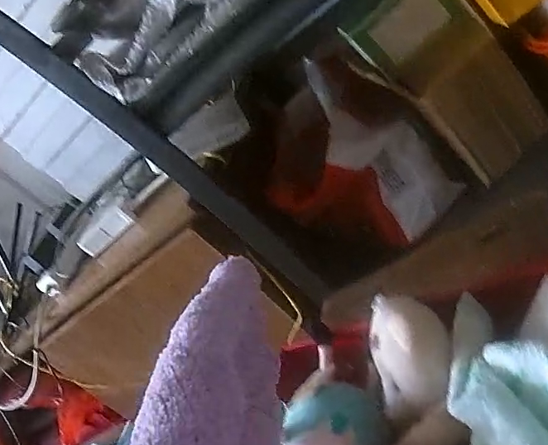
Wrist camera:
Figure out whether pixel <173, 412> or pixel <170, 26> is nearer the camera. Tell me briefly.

Should be pixel <173, 412>.

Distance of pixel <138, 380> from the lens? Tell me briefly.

Depth: 95.3 cm.

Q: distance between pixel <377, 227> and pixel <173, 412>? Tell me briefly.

~74.2 cm

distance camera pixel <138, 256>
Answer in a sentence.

Pixel <138, 256> sits about 79.6 cm away.

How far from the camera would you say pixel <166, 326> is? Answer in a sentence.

I'd estimate 87.1 cm.

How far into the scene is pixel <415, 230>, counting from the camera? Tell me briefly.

Somewhere near 79.5 cm.

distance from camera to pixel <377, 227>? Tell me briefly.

82.3 cm or so.

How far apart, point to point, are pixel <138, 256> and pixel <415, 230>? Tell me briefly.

Best guess: 36.4 cm.

